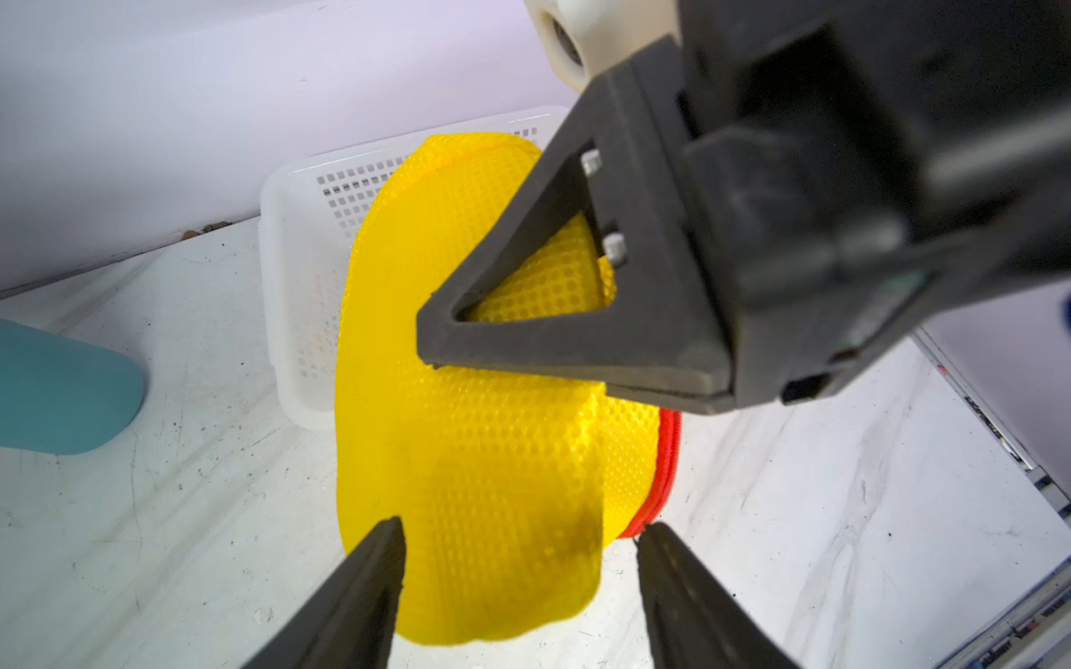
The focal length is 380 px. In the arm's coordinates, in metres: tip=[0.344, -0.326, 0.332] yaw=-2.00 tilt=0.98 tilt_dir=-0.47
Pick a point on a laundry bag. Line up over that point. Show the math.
Laundry bag: at (492, 452)
Where the gripper would land: (526, 542)
Error right in the picture ≈ -0.010 m
Error up in the picture ≈ 0.021 m
Picture right, in the arm's axes = (cos(yaw), sin(yaw)) = (cos(-2.00), sin(-2.00)) = (-0.416, -0.909)
Picture up, in the arm's axes = (-sin(yaw), cos(yaw)) = (0.909, -0.416)
Move = error right × picture right + error up × picture up = -0.010 × (-0.416, -0.909) + 0.021 × (0.909, -0.416) = (0.023, 0.000) m
Target = tip + move = (0.344, -0.326) + (0.023, 0.000) = (0.367, -0.326) m
Length of the move = √(0.023² + 0.000²) = 0.023 m
Lined up already (within 0.02 m)? 0.023 ≥ 0.02, so no
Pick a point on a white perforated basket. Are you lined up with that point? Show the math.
White perforated basket: at (290, 231)
Where the gripper would land: (526, 542)
Error right in the picture ≈ -0.227 m
Error up in the picture ≈ 0.263 m
Picture right, in the arm's axes = (cos(yaw), sin(yaw)) = (cos(-2.00), sin(-2.00)) = (-0.416, -0.909)
Picture up, in the arm's axes = (-sin(yaw), cos(yaw)) = (0.909, -0.416)
Move = error right × picture right + error up × picture up = -0.227 × (-0.416, -0.909) + 0.263 × (0.909, -0.416) = (0.333, 0.097) m
Target = tip + move = (0.344, -0.326) + (0.333, 0.097) = (0.677, -0.229) m
Length of the move = √(0.333² + 0.097²) = 0.347 m
Lined up (within 0.02 m)? 0.347 ≥ 0.02, so no
